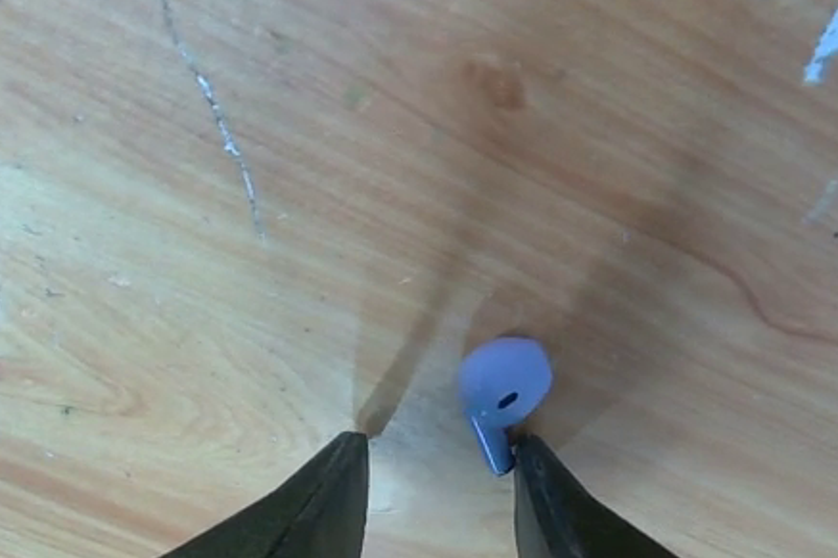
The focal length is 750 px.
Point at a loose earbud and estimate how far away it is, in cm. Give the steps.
Position in the image: (503, 382)
Opposite edges: (458, 379), (530, 414)
Size in pixels = √((530 - 458)² + (414 - 379)²) = 80 px
Real size ≈ 1.5 cm
Depth = focal length × real size / size in pixels = 750 × 1.5 / 80 = 14.1 cm
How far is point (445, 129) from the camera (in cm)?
11.0
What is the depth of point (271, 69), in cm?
10.7
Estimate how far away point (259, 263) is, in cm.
12.9
